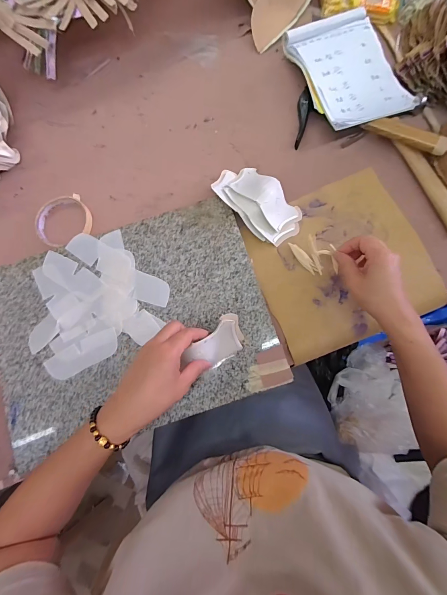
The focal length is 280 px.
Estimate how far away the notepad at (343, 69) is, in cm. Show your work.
Endpoints: (319, 19), (376, 119)
Actual span ~ 18.5 cm
Apparent span = sqrt((376 - 319)**2 + (119 - 19)**2) = 115 px
Distance from the camera = focal length * actual span / apparent span = 280 * 18.5 / 115 = 45.0 cm
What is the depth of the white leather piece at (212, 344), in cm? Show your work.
Endpoints: (182, 368), (238, 316)
Actual span ~ 10.1 cm
Apparent span = sqrt((238 - 182)**2 + (368 - 316)**2) = 76 px
Distance from the camera = focal length * actual span / apparent span = 280 * 10.1 / 76 = 37.2 cm
